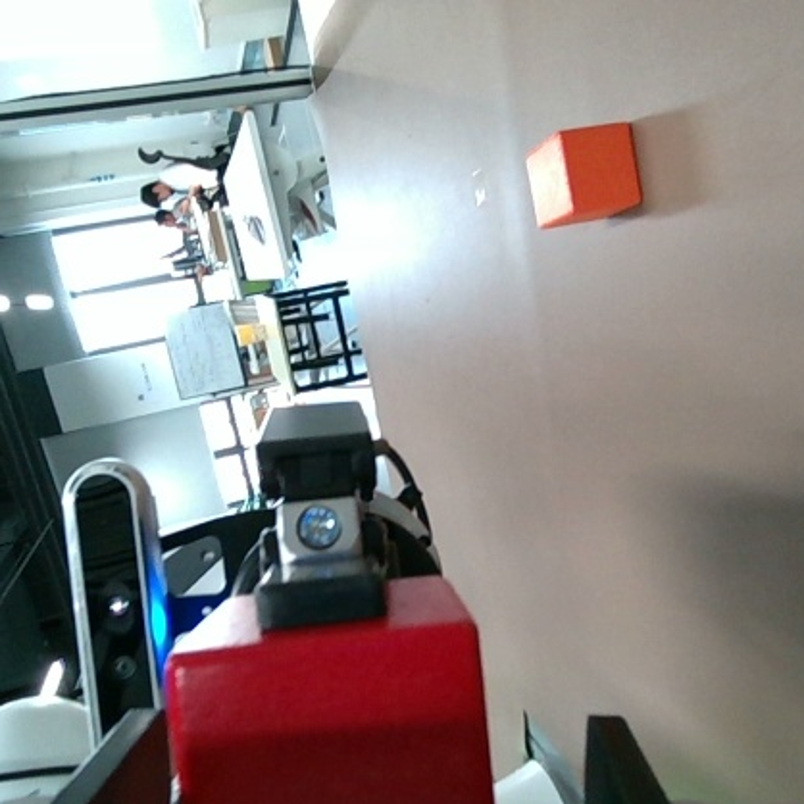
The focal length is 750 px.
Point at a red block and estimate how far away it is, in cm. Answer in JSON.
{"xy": [333, 745], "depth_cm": 15.7}
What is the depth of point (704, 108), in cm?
38.4
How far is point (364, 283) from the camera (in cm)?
124.0
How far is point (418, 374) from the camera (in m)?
1.046
